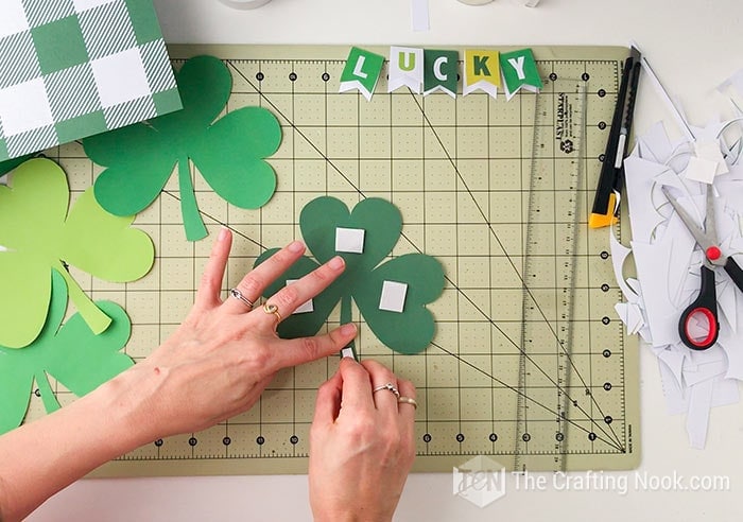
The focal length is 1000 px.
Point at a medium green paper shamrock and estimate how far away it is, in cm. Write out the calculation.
Pixel: (193, 141)
Opposite edges: (96, 179), (276, 122)
Apparent span = sqrt((276 - 96)**2 + (179 - 122)**2) = 189 px
Actual span ~ 14.5 cm
Depth = focal length * actual span / apparent span = 1000 * 14.5 / 189 = 76.7 cm
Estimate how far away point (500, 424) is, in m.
0.773
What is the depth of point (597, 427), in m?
0.776
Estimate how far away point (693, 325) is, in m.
0.776
